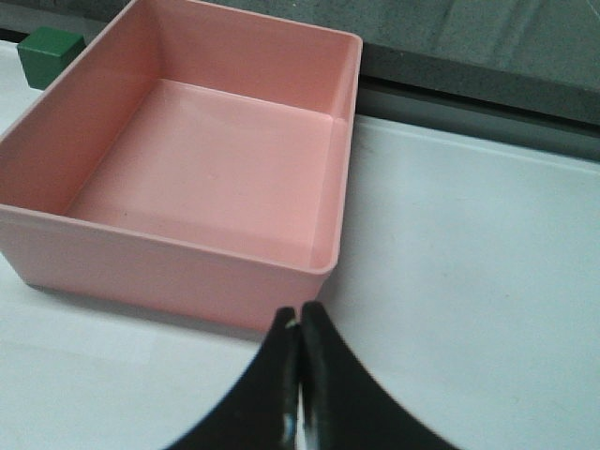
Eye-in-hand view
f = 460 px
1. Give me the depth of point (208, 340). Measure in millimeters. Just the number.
347
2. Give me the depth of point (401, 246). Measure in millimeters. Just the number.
443
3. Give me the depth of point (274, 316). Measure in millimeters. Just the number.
333
